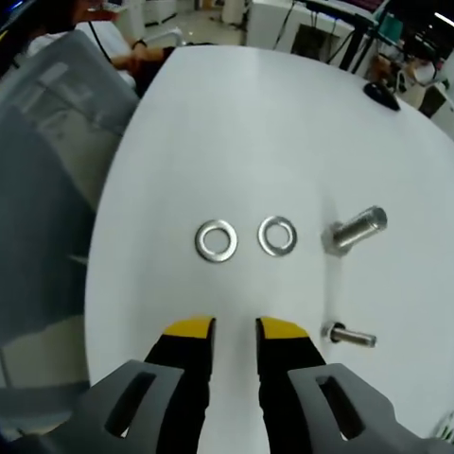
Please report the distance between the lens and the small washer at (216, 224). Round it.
It's 17cm away.
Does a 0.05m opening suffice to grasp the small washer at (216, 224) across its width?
Yes
